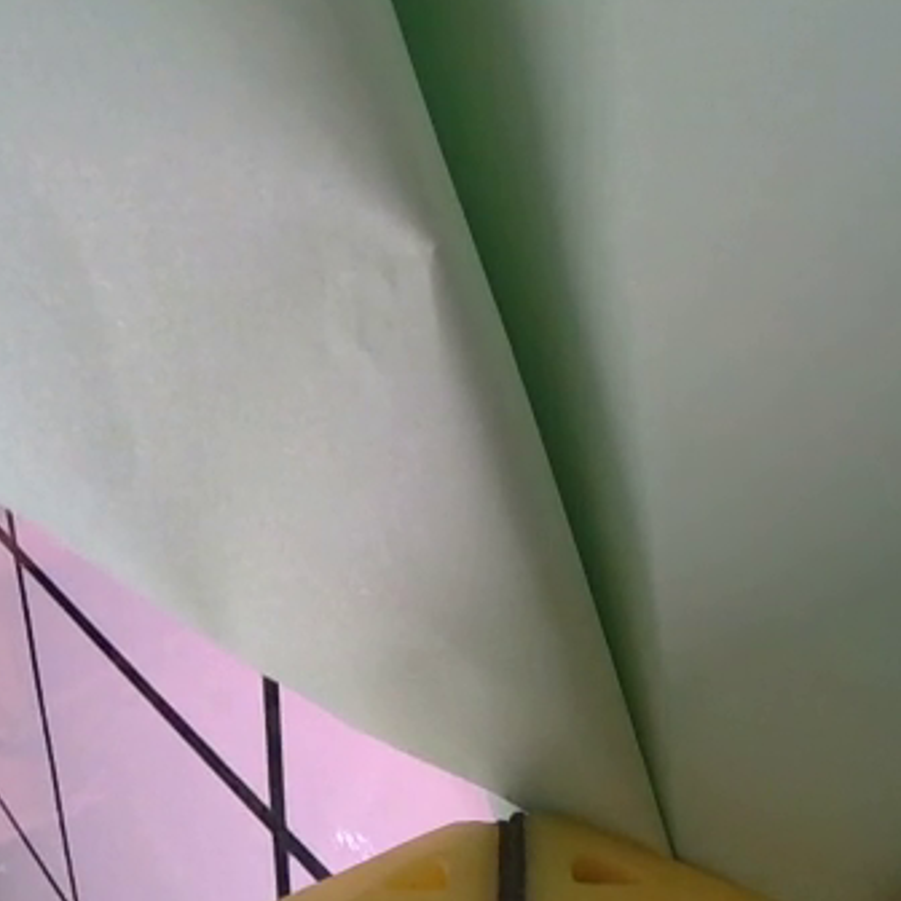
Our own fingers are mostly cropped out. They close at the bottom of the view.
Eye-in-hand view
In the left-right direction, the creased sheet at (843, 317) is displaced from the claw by 0.7 in right.
